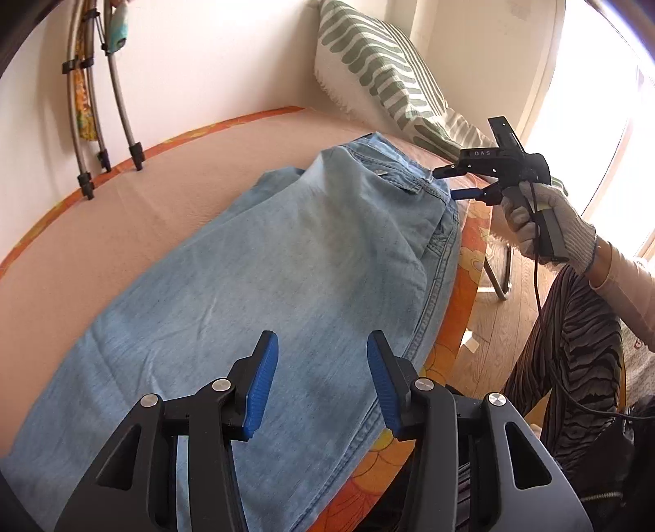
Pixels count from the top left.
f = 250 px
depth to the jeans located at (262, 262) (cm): 21
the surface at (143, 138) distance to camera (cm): 36
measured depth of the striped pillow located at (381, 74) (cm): 49
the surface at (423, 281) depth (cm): 21
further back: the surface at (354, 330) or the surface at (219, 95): surface at (219, 95)
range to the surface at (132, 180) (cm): 30
